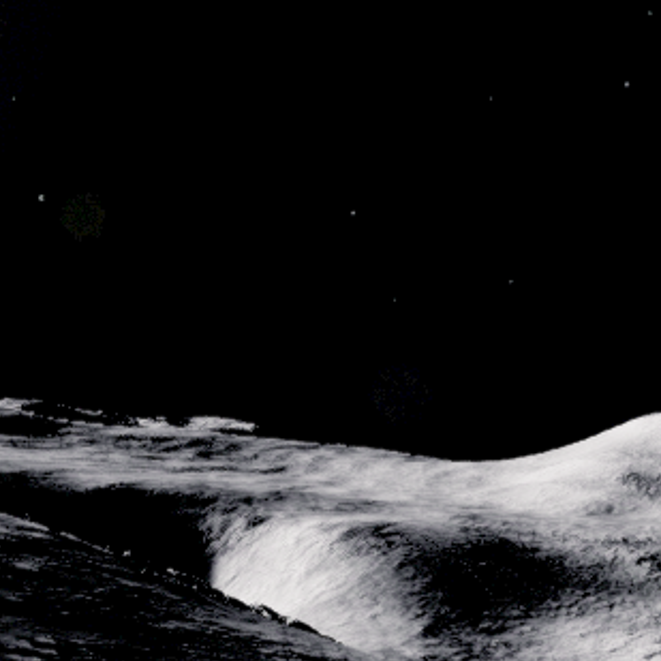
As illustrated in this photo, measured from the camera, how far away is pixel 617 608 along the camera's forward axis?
80.7 meters

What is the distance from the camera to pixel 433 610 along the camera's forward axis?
74.1m

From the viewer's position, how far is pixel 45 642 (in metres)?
17.9

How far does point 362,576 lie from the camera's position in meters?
82.3

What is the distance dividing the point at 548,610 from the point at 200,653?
65387 millimetres

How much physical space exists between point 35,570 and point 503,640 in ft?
182

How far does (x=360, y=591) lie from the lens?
78369 millimetres

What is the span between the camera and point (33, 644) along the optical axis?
17508 millimetres

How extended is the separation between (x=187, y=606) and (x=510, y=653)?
4750 cm

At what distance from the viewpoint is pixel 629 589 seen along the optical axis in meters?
87.4

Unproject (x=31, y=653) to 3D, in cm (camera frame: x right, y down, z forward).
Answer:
(-781, 835, 1694)

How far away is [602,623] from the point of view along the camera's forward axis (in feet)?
249

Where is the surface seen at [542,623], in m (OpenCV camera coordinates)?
(20.02, 29.42, 74.80)

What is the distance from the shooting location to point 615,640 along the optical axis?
70.9 m

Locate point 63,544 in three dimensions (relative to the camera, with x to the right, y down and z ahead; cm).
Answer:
(-1259, 1000, 3052)
